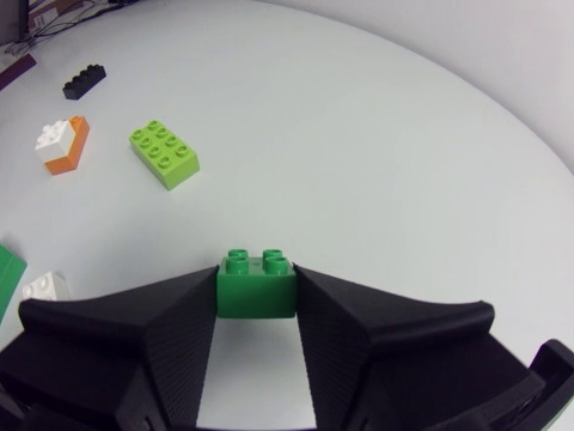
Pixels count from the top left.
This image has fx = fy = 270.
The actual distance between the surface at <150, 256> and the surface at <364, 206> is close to 157 mm.
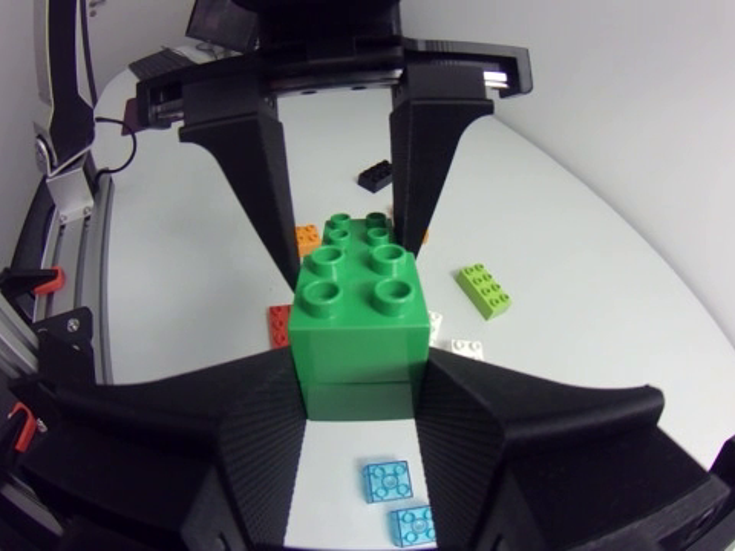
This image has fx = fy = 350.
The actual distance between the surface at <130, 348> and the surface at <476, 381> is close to 333 mm.
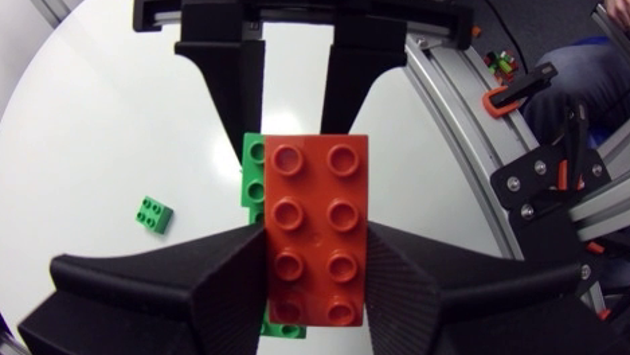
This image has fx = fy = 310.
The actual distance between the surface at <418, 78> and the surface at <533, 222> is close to 200 mm.
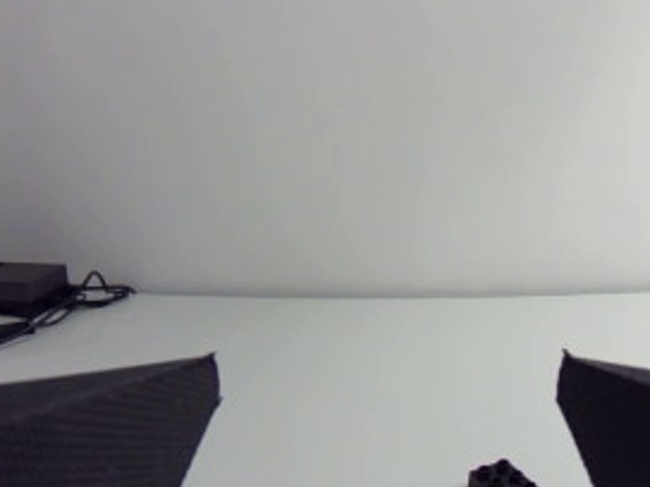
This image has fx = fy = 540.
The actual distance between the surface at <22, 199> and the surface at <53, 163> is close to 97 mm.
